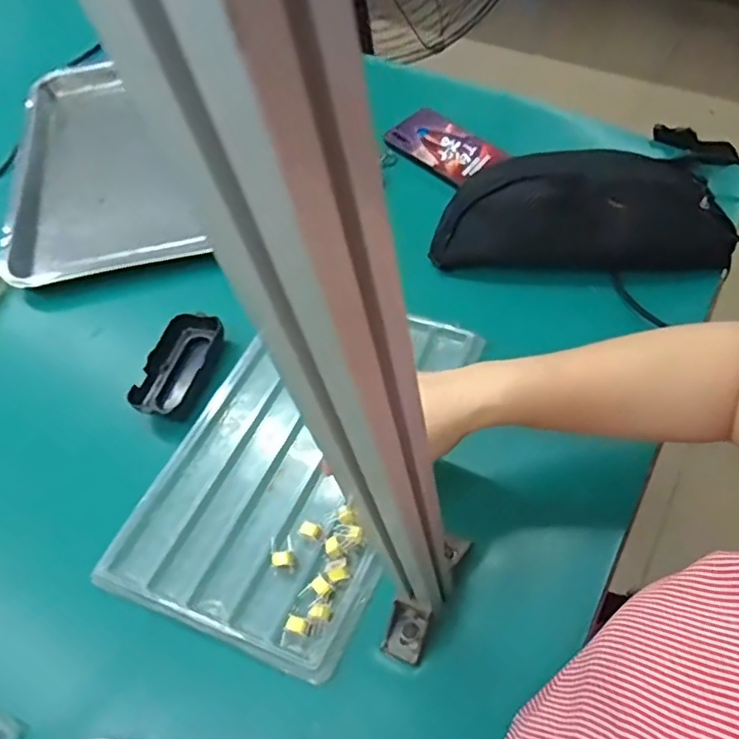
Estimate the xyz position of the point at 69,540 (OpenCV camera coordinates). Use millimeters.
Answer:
(-316, 190, 654)

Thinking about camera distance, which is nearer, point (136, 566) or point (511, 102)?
point (136, 566)

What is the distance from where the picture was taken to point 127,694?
23.50 inches

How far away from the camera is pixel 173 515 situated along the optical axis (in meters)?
0.497

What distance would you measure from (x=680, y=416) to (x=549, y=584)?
0.162 metres

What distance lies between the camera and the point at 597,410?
355mm

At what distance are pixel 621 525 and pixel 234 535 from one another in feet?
1.016

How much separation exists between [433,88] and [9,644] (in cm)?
81.0

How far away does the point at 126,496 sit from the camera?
0.704 m

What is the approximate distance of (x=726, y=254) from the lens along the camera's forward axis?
1.709ft

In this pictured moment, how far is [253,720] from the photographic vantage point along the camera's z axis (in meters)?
0.651

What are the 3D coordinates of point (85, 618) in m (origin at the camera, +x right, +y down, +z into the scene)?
(-0.291, 0.266, 0.624)

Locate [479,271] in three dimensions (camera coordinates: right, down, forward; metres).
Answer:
(0.114, -0.094, 0.572)

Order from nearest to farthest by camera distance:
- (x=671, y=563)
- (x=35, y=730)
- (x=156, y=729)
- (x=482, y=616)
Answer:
(x=482, y=616)
(x=35, y=730)
(x=156, y=729)
(x=671, y=563)

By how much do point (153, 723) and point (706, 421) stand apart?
1.989ft

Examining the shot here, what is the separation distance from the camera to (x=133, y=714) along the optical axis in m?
0.587

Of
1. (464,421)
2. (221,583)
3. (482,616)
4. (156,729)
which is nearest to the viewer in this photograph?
(464,421)

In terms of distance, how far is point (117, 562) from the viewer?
0.466m

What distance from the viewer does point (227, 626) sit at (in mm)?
419

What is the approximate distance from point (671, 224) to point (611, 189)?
70 mm

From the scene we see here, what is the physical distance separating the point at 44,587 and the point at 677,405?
0.624 meters

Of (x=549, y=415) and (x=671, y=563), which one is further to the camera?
(x=671, y=563)
